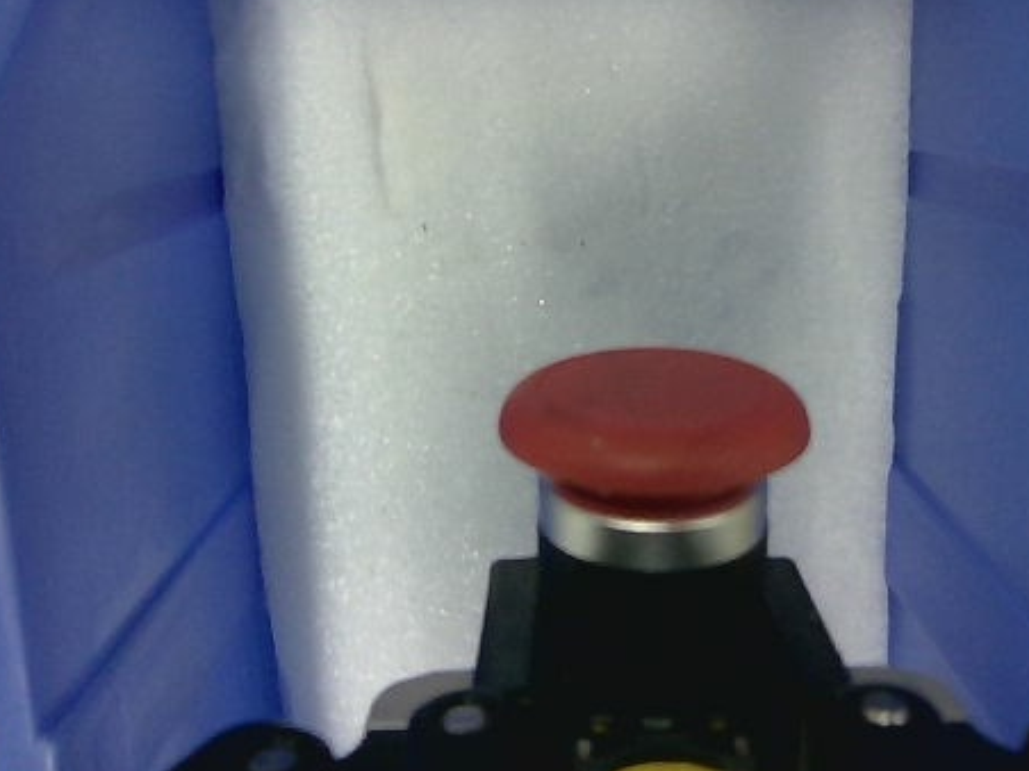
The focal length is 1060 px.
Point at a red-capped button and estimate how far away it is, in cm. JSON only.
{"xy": [661, 433], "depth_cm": 13.7}
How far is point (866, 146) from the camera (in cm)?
26.8
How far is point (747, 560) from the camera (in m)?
0.139
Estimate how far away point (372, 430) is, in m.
0.286
